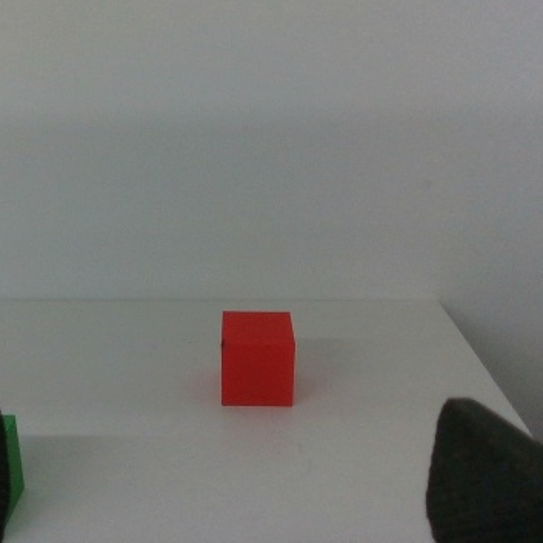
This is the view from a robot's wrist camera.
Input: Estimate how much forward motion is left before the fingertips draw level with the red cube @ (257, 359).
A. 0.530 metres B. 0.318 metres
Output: B
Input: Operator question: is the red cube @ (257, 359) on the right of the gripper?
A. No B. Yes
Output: B
